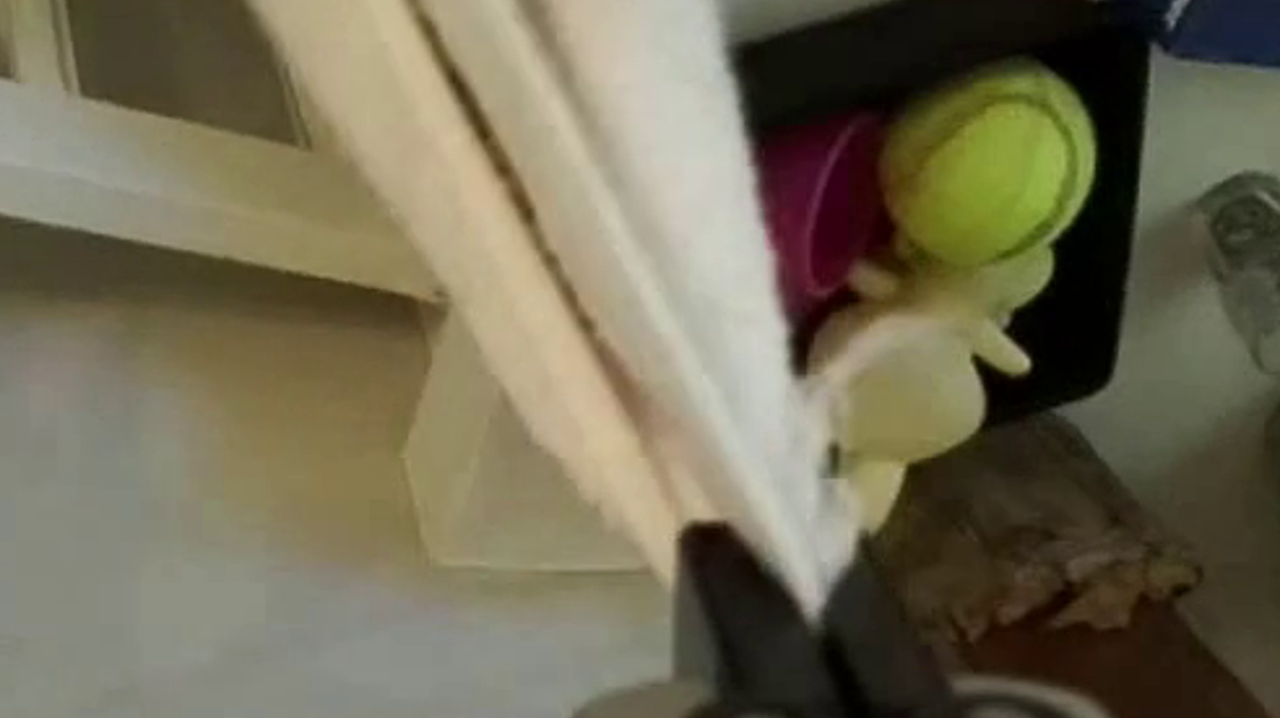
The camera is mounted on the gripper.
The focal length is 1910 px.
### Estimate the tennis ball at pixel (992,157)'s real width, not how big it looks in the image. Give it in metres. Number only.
0.059

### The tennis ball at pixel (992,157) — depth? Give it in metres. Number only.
0.543

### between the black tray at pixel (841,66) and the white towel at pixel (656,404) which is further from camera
black tray

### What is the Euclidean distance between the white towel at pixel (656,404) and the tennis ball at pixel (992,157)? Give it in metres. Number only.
0.406

